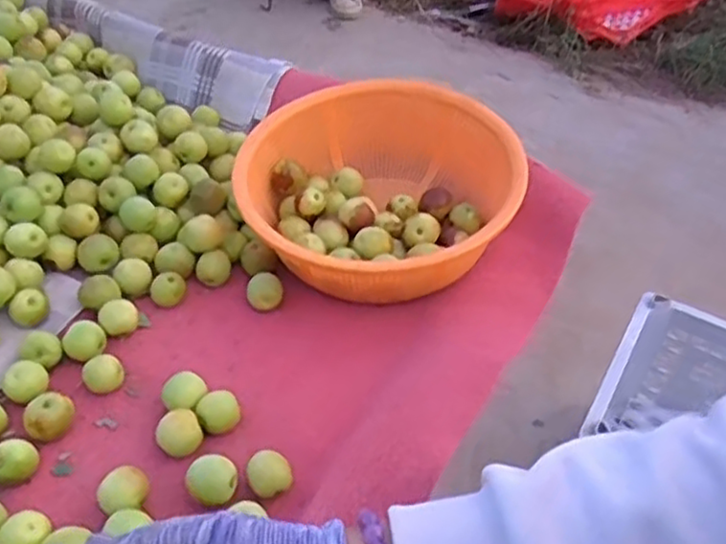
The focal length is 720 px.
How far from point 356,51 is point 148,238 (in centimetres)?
142.0

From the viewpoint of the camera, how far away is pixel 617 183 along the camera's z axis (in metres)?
1.454

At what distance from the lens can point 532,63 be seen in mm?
1798

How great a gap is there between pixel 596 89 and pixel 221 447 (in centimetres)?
151.7

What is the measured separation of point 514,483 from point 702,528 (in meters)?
0.082

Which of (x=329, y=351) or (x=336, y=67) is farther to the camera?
(x=336, y=67)

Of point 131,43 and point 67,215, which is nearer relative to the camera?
point 67,215

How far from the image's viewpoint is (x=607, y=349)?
3.910ft

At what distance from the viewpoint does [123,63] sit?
842 millimetres

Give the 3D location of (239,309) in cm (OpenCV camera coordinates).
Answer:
(-11.0, 3.4, 64.3)

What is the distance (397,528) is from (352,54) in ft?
5.838

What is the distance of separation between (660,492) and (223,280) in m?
0.436

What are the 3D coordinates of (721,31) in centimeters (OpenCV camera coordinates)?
(91.1, -61.2, 182.1)

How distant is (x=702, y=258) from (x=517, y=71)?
68.0 cm

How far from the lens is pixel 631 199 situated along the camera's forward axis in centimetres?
142.4

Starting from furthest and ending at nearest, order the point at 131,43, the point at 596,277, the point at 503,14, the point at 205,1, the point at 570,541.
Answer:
the point at 205,1 → the point at 503,14 → the point at 596,277 → the point at 131,43 → the point at 570,541

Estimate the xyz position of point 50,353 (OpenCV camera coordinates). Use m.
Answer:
(-0.251, 0.066, 0.575)

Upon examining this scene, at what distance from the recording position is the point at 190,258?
66.4 cm

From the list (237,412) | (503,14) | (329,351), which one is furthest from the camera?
(503,14)

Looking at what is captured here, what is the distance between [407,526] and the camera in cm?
33.5

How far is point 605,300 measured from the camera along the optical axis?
1278 mm

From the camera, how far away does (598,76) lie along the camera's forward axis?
1.778 metres

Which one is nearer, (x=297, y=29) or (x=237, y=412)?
(x=237, y=412)
